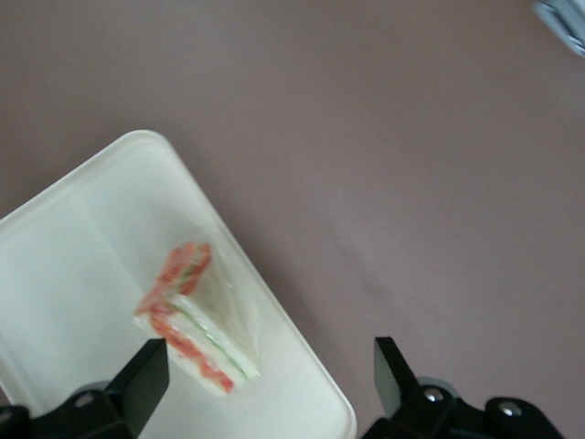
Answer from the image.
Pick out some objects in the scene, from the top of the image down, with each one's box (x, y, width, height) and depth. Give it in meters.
- white plastic tray: [0, 131, 356, 308]; 0.358 m
- wrapped sandwich: [135, 242, 125, 153]; 0.280 m

